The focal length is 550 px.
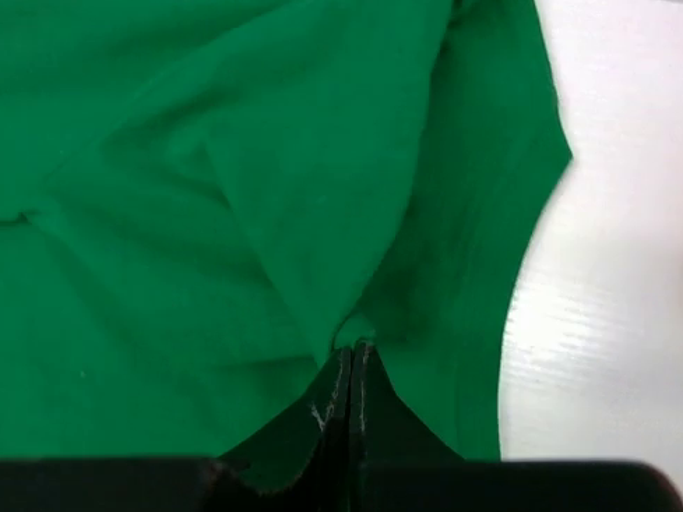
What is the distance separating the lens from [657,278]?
8.52 inches

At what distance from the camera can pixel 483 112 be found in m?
0.23

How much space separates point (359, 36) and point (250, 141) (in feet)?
0.20

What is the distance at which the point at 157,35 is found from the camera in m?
0.25

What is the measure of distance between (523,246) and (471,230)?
0.072 ft

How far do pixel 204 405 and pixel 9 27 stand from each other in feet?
0.61

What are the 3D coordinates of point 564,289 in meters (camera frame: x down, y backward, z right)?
(0.014, -0.221, 0.092)

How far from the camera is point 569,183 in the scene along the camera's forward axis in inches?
8.87

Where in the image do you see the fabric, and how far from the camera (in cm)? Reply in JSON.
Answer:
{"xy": [247, 187], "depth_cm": 22.8}

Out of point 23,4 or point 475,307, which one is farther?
point 23,4

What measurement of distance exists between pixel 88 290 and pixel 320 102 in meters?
0.13

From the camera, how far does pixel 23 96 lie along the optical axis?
0.839 ft

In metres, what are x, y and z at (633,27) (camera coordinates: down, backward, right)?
(-0.097, -0.231, 0.124)

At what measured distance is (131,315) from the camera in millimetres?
241

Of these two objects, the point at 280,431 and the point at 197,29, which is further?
the point at 197,29

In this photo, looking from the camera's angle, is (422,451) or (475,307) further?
(475,307)

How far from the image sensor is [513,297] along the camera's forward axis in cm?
22.3

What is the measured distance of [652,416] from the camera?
0.21 m
